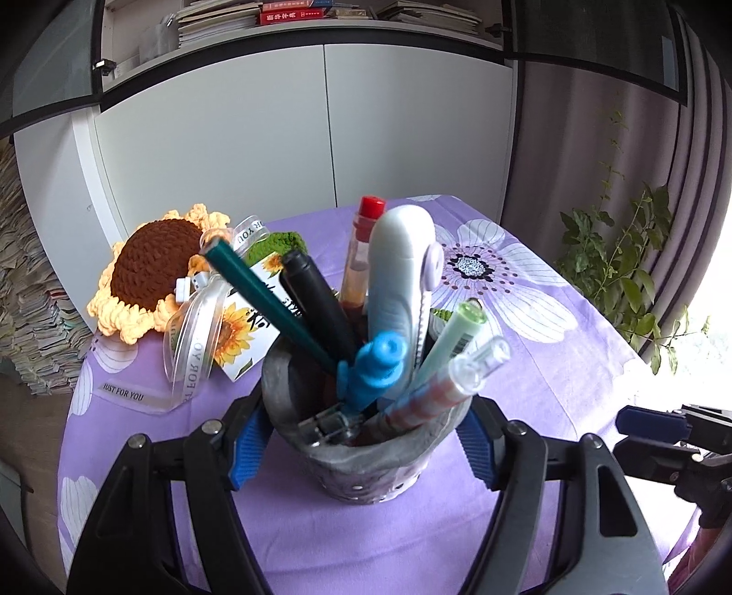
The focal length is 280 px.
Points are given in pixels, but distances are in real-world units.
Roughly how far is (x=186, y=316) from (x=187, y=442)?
0.481 feet

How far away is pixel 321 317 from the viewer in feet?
0.233

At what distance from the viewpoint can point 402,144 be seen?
0.584 m

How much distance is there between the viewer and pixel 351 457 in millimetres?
66

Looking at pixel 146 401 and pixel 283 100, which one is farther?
pixel 283 100

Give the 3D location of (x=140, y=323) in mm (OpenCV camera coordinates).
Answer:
(-210, 22, 196)

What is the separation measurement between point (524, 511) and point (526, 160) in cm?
90.4

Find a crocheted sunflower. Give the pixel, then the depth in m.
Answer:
(151,270), 0.214 m

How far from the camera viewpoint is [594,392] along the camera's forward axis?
165 millimetres

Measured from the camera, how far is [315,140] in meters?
0.518

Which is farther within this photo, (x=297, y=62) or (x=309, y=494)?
(x=297, y=62)

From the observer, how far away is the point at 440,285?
0.901ft

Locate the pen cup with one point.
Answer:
[366, 462]

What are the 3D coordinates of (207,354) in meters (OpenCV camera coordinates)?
(-0.115, 0.039, 0.176)

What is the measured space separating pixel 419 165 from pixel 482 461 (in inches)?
26.94

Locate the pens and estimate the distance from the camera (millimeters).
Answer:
[320,311], 71 millimeters

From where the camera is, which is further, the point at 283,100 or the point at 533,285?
the point at 283,100

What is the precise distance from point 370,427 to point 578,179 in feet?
2.613

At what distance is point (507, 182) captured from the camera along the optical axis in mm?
746

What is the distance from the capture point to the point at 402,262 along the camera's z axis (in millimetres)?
63
